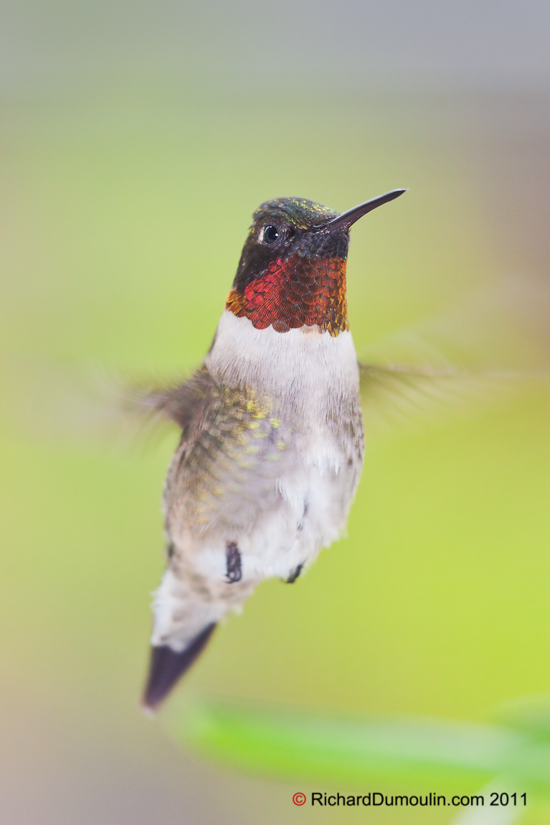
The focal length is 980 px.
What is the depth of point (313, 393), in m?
0.13
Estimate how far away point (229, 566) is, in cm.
14.4
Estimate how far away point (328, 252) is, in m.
0.12
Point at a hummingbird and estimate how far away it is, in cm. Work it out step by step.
Pixel: (262, 432)
Edges: (155, 709), (324, 209)
Span in the image = √((324 - 155)² + (709 - 209)²) = 528 px
Real span ≈ 7.2 cm
Depth = focal length · real span / span in the image = 980 · 7.2 / 528 = 13.4 cm
